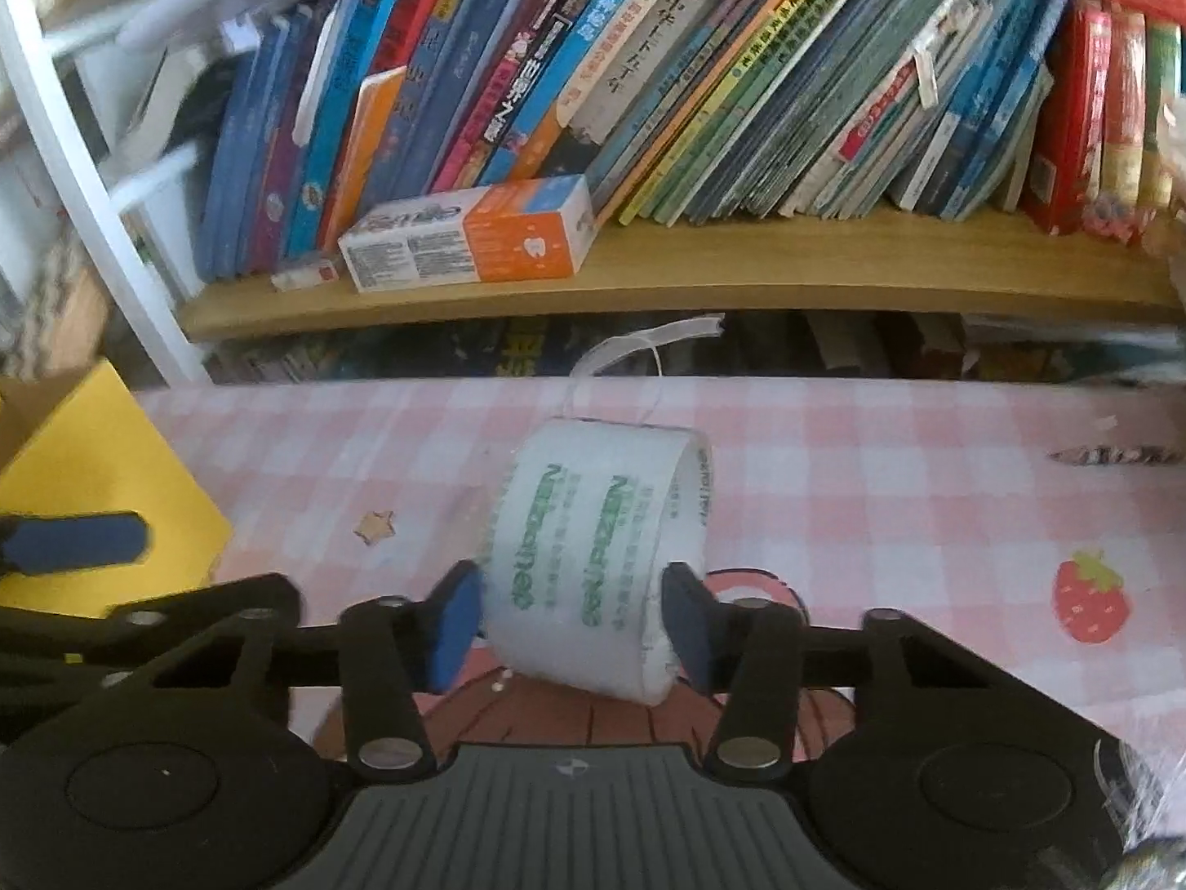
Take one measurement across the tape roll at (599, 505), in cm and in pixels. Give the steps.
Real size ≈ 7.2 cm
Edges: (561, 682), (629, 424)
Size in pixels = √((629 - 561)² + (682 - 424)²) = 267 px
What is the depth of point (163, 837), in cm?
3.7
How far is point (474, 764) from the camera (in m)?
0.054
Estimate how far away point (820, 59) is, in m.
0.252
